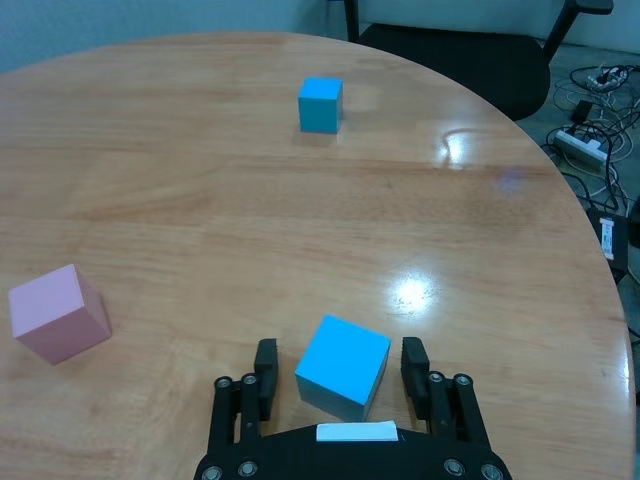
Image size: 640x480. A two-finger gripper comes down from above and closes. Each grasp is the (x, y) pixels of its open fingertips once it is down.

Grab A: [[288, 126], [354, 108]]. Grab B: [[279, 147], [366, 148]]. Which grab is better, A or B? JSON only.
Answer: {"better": "A", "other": "misses"}

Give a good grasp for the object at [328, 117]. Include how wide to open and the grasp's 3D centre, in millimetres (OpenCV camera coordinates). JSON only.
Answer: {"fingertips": [[290, 113], [355, 118]], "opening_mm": 52, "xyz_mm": [5, -101, 309]}

